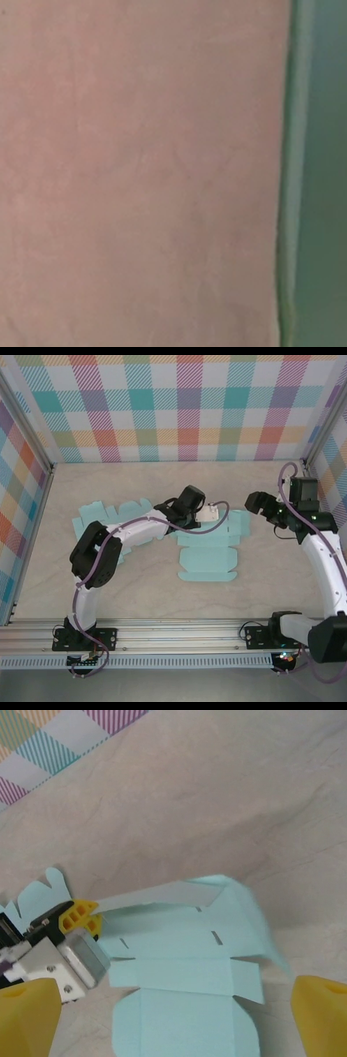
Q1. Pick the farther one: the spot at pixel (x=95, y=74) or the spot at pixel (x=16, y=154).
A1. the spot at pixel (x=16, y=154)

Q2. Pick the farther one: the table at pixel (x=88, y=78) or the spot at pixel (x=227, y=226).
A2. the table at pixel (x=88, y=78)

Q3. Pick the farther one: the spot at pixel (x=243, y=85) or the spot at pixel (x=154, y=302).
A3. the spot at pixel (x=154, y=302)

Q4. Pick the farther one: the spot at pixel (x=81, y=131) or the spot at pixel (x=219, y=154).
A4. the spot at pixel (x=81, y=131)

